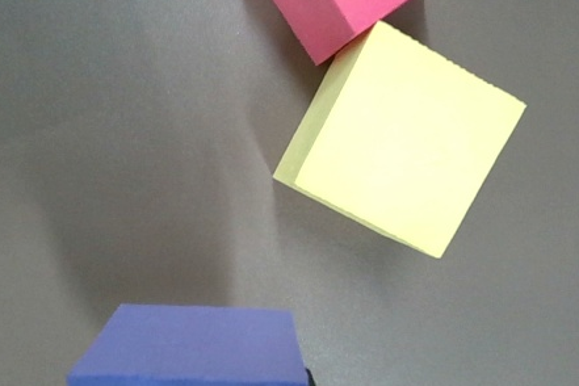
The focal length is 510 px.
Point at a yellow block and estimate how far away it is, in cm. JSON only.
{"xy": [401, 137], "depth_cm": 17.6}
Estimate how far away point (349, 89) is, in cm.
17.4
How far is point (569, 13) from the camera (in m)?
0.231
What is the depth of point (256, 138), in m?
0.232
